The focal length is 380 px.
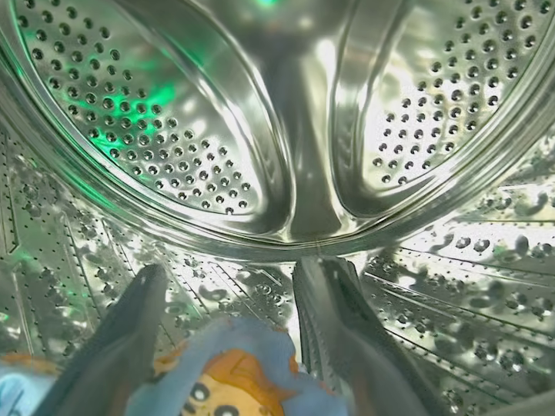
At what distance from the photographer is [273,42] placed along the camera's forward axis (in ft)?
0.838

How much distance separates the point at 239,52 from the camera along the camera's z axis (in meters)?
0.260

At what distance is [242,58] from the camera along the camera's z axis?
26.2 cm

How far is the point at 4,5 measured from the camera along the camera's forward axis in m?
0.239
